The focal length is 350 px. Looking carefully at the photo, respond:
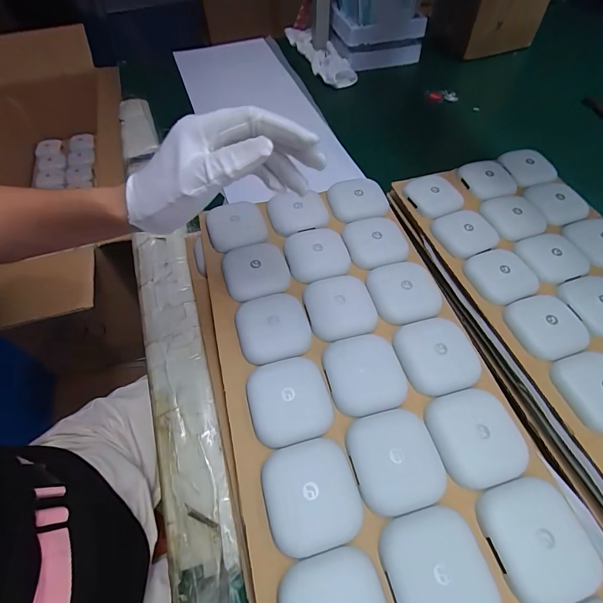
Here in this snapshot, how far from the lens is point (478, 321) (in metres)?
0.363

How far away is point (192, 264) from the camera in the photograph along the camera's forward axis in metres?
0.419

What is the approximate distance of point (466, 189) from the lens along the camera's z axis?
453 mm

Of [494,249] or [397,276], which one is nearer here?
[397,276]

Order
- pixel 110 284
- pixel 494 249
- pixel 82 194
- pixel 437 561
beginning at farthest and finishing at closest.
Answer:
pixel 110 284 → pixel 494 249 → pixel 82 194 → pixel 437 561

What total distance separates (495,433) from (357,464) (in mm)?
105

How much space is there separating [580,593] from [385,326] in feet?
0.692

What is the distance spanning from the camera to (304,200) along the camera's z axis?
39.7 cm

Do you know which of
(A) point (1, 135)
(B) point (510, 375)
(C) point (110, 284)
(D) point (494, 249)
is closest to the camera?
(B) point (510, 375)

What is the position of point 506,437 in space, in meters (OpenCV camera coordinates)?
(0.151, 0.100, 0.258)

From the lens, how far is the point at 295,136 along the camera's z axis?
0.230 m

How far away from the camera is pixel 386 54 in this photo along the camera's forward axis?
76.7 cm

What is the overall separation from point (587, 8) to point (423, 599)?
1393 millimetres

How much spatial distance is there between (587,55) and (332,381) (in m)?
1.009

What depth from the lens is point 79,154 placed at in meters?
0.912

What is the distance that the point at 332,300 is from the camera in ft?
1.082

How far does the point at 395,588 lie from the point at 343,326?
0.185 metres

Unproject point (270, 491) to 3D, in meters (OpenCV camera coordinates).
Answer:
(-0.022, 0.134, 0.247)

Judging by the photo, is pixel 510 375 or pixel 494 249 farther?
pixel 494 249

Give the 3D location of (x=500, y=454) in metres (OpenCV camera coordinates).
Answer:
(0.144, 0.111, 0.254)

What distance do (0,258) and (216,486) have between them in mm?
317

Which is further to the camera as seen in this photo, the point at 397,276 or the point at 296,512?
the point at 397,276

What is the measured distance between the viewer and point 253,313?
0.322m
